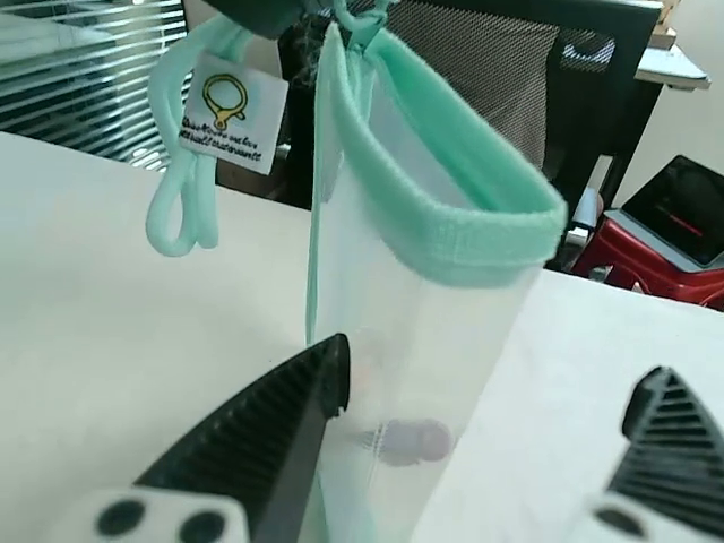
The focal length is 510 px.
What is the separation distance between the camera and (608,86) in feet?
2.024

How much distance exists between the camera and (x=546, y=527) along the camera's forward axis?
0.281 meters

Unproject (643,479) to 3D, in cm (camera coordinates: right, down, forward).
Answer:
(4.5, 3.5, 8.5)

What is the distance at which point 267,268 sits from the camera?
0.433 meters

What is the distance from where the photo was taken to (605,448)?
13.02 inches

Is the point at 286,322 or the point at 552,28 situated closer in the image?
the point at 286,322

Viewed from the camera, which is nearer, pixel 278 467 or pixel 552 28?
pixel 278 467

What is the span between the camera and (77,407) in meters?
0.297

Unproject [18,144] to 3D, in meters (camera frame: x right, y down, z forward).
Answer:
(-0.383, -0.137, 0.548)

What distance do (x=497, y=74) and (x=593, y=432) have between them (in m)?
0.485

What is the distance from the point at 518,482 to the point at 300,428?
0.795ft

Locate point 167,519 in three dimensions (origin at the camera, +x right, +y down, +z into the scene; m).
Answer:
(-0.028, 0.034, 0.070)

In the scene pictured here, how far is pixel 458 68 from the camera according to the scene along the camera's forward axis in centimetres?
67.0

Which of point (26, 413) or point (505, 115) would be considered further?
point (505, 115)

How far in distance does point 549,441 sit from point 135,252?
348 mm

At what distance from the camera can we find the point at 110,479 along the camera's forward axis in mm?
266

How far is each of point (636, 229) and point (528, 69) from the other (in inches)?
32.32

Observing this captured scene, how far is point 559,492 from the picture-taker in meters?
0.299

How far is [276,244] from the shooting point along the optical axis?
464 mm

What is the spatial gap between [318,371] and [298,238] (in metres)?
0.372

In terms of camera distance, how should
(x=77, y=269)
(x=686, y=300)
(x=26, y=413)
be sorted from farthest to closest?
(x=686, y=300), (x=77, y=269), (x=26, y=413)

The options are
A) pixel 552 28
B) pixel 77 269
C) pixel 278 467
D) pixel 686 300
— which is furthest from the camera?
pixel 686 300

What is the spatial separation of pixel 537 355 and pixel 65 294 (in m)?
0.354
